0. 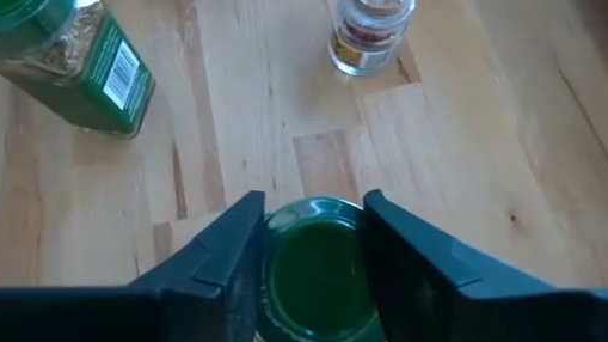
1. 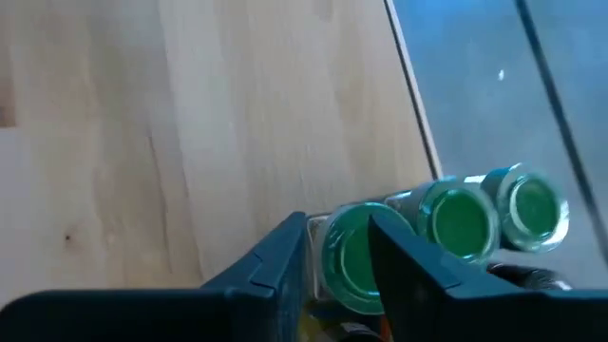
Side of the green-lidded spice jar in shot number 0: left.
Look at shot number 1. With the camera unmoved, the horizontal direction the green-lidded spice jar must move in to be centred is left.
